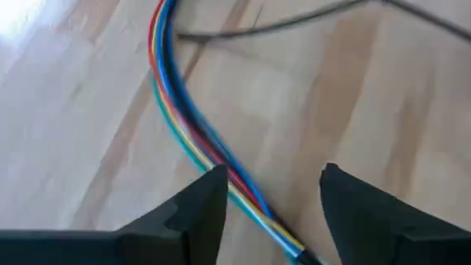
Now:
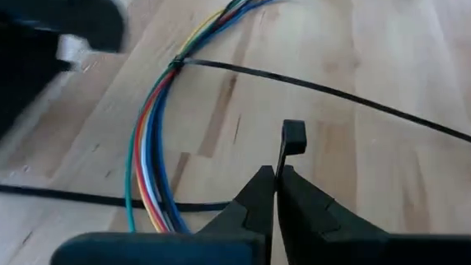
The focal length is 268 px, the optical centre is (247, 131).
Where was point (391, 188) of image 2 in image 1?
[396, 93]
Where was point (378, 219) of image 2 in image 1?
[373, 118]
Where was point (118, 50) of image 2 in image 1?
moved
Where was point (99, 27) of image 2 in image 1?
moved
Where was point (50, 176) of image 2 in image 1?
[93, 43]
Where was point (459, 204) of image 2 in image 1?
[462, 118]
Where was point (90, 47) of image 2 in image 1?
moved
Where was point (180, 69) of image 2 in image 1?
out of view
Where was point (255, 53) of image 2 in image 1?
out of view
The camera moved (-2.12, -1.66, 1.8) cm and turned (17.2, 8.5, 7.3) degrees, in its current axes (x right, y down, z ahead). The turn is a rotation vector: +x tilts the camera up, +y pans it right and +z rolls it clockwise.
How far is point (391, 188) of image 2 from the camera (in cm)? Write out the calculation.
In image 1: (396, 93)
Lens distortion: small
Corrected for the turn = (396, 93) rotated by (-17.2, -8.5, -7.3) degrees = (346, 159)
Shift in x = 346 - 391 = -45 px
Pixels from centre = 346 - 247 = 99 px
Depth = (focal length · move right - pixels from centre · move ahead) / shift = (268 · (-2.12) - 99 · 1.8) / (-45) = (-568.16 - 178.2) / (-45) = -746.36 / (-45) = 16.6 cm
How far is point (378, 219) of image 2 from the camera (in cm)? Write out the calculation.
In image 1: (373, 118)
Lens distortion: small
Corrected for the turn = (373, 118) rotated by (-17.2, -8.5, -7.3) degrees = (332, 185)
Shift in x = 332 - 378 = -46 px
Pixels from centre = 332 - 247 = 85 px
Depth = (focal length · move right - pixels from centre · move ahead) / shift = (268 · (-2.12) - 85 · 1.8) / (-46) = (-568.16 - 153) / (-46) = -721.16 / (-46) = 15.7 cm
